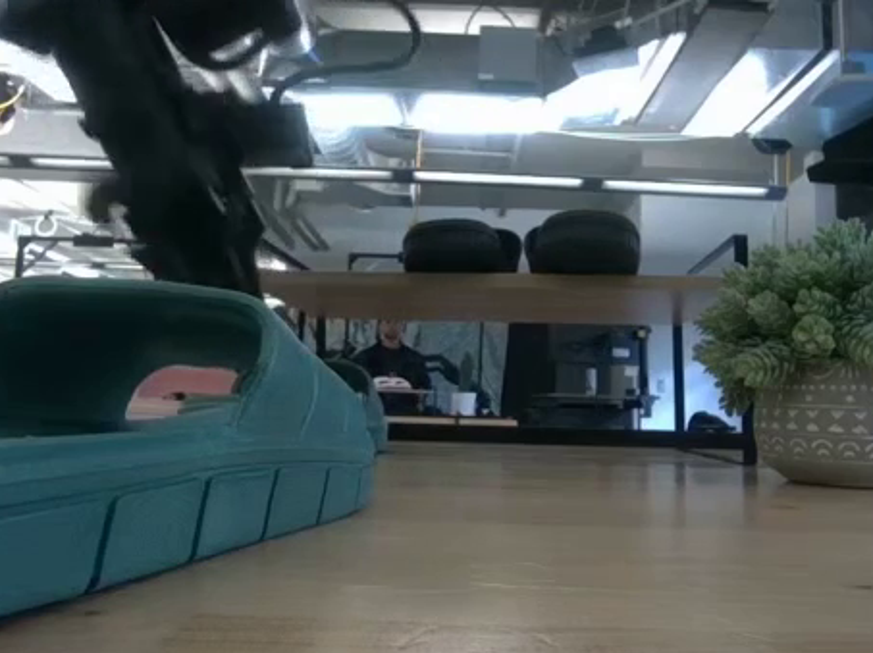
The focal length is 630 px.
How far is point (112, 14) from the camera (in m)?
0.330
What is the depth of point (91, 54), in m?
0.327
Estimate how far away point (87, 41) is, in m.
0.326
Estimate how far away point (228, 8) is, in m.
0.332
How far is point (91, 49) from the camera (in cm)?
32.7
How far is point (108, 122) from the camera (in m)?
0.335
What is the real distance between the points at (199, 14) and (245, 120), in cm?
5.5
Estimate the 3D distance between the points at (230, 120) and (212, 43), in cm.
4.4
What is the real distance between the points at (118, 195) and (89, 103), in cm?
9.9
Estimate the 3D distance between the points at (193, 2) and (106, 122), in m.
0.078
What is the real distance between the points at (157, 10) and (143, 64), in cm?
2.8
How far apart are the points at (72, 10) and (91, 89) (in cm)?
3.9
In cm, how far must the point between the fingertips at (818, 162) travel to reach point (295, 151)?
34.2
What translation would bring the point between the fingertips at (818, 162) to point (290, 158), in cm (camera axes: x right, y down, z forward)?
-34.5, 1.1, -4.6
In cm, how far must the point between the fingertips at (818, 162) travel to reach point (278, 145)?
35.2
